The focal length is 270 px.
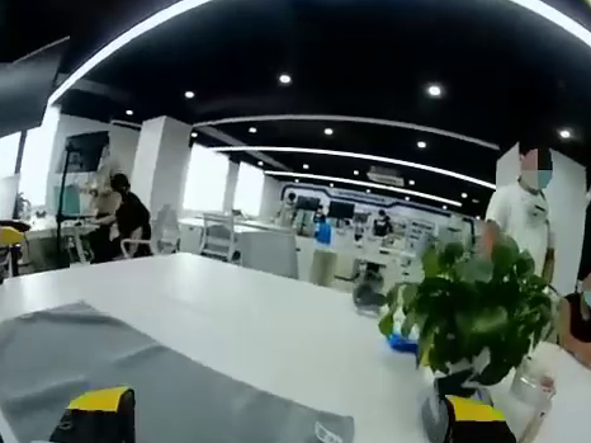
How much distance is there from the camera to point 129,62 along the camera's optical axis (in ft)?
8.44

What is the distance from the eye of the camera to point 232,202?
5.73 metres

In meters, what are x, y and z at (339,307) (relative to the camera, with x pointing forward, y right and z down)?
(0.922, 0.161, 0.307)

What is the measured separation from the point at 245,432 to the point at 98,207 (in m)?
2.65

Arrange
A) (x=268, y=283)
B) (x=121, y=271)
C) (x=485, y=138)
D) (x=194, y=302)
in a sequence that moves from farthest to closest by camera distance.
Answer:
(x=485, y=138), (x=268, y=283), (x=121, y=271), (x=194, y=302)

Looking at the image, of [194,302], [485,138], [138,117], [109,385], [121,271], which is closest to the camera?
[109,385]

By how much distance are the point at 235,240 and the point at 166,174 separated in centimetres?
196.0

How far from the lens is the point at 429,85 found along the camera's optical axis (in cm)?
270.1

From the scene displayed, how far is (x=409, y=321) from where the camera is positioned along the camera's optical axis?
48.3 centimetres

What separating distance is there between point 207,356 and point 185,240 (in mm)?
3095

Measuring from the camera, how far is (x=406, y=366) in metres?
0.53

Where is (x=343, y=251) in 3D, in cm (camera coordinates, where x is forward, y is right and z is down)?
(323.0, 58.2, 36.4)

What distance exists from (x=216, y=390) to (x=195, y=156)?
5.28 meters

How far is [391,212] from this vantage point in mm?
5942

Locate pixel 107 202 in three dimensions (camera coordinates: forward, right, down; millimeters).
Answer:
(2204, -1856, -275)

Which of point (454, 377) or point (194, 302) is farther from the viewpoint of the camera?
point (194, 302)

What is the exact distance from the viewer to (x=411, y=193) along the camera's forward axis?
5.99m

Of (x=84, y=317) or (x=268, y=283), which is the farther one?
(x=268, y=283)

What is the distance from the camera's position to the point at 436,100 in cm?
293.2

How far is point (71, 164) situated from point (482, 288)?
8.015 ft

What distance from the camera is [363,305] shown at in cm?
90.2

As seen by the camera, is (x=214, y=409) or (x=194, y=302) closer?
(x=214, y=409)

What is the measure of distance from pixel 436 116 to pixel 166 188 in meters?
4.30
